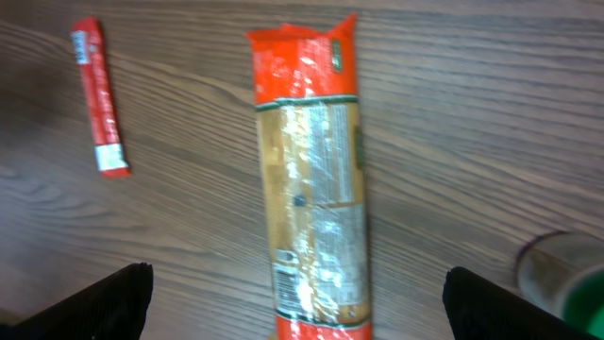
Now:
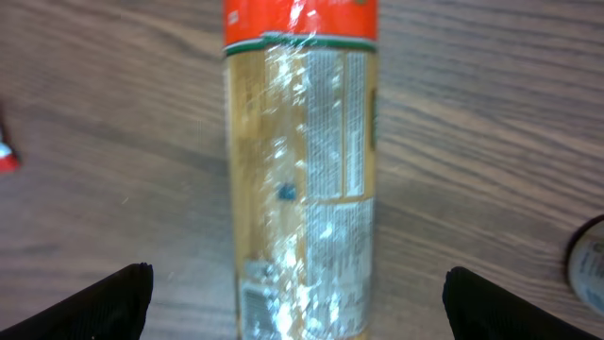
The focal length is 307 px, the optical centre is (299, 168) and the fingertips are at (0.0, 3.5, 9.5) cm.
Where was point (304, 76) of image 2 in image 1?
[304, 123]
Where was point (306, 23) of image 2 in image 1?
[302, 90]
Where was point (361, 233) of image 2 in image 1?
[353, 229]
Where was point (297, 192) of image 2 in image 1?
[306, 200]
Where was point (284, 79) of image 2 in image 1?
[291, 126]
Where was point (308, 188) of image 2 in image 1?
[312, 197]
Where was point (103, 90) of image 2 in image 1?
[182, 126]
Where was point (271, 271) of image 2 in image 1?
[292, 256]
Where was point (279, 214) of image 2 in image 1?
[295, 216]
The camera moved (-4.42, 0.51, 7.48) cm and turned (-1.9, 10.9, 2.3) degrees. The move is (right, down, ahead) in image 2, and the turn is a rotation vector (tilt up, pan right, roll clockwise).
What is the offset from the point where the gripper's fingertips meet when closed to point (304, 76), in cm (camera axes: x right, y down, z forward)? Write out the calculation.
Same point in image 1: (304, 123)
Lens distortion: small
Without the rotation = (304, 123) rotated by (1.9, -10.9, -2.3) degrees = (243, 113)
Parallax in x = 243 - 304 = -61 px
Pixels from centre = 243 - 299 = -56 px
Depth = (focal length × move right - pixels from centre × move ahead) / parallax = (307 × (-4.42) - (-56) × 7.48) / (-61) = (-1356.94 - (-418.88)) / (-61) = -938.06 / (-61) = 15.4 cm
Right of the camera = (x - centre x) × depth / focal length = (304 - 299) × 15.4 / 307 = 0.3 cm
Down from the camera = (y - centre y) × depth / focal length = (76 - 168) × 15.4 / 307 = -4.6 cm
From the fingertips = (right, down, depth) - fingertips = (0.3, -4.6, 15.4) - (0.0, 3.5, 9.5) = (0.3, -8.1, 5.9) cm
Between the fingers? no
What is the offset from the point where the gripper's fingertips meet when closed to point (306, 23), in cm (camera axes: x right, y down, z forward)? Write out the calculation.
Same point in image 1: (302, 90)
Lens distortion: small
Without the rotation = (302, 90) rotated by (1.9, -10.9, -2.3) degrees = (239, 79)
Parallax in x = 239 - 306 = -67 px
Pixels from centre = 239 - 299 = -60 px
Depth = (focal length × move right - pixels from centre × move ahead) / parallax = (307 × (-4.42) - (-60) × 7.48) / (-67) = (-1356.94 - (-448.8)) / (-67) = -908.14 / (-67) = 13.6 cm
Right of the camera = (x - centre x) × depth / focal length = (306 - 299) × 13.6 / 307 = 0.3 cm
Down from the camera = (y - centre y) × depth / focal length = (23 - 168) × 13.6 / 307 = -6.4 cm
From the fingertips = (right, down, depth) - fingertips = (0.3, -6.4, 13.6) - (0.0, 3.5, 9.5) = (0.3, -9.9, 4.1) cm
Between the fingers? no
